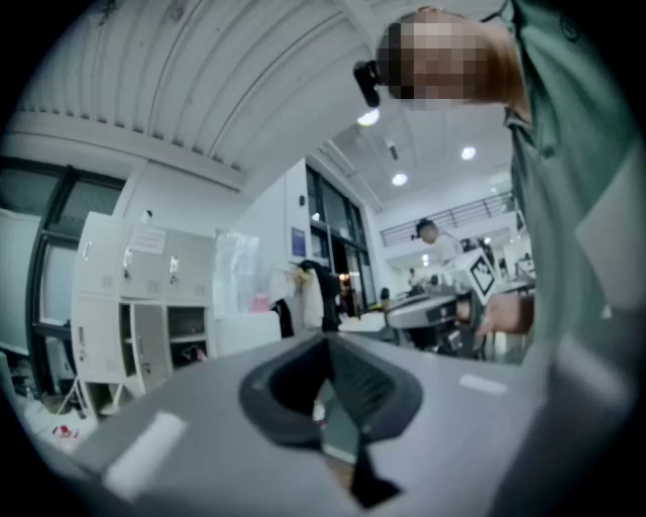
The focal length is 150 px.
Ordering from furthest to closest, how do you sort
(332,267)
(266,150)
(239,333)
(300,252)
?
(332,267)
(300,252)
(266,150)
(239,333)

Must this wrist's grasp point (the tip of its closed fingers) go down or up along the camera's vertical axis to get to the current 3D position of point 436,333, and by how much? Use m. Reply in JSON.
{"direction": "down", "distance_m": 0.066}

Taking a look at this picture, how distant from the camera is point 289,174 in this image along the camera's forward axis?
8.278 ft

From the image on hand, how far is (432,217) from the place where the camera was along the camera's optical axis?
17.483ft

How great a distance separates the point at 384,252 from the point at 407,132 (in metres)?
4.499

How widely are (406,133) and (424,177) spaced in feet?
7.958

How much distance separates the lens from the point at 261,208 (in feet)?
6.244

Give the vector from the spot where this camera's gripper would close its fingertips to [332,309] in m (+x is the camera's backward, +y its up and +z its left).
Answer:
(-1.842, -0.623, -0.089)

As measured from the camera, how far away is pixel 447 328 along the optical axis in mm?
188

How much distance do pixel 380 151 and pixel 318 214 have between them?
3.153m

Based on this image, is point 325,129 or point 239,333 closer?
point 239,333

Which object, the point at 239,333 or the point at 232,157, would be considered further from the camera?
the point at 232,157

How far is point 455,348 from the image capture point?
164 millimetres

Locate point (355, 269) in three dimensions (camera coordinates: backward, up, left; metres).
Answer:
(-4.477, -0.316, -0.913)

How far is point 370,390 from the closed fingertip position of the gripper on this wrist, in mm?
57

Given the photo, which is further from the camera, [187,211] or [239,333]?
[187,211]

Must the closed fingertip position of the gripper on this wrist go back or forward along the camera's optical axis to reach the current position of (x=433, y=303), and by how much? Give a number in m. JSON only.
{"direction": "forward", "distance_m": 0.068}

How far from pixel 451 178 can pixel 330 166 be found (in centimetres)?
529.1

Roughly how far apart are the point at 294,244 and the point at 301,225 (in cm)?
42.7

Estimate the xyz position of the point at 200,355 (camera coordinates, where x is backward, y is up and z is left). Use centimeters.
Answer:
(-72.9, -64.2, 82.1)

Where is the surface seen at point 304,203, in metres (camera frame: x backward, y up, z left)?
(-2.600, 0.983, 0.372)

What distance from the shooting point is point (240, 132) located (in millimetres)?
1111

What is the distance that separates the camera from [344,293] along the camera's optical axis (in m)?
3.675

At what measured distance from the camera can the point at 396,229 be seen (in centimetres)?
617.1

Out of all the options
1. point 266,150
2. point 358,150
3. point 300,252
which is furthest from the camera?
point 358,150

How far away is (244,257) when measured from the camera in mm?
1197

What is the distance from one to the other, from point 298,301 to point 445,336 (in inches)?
75.96
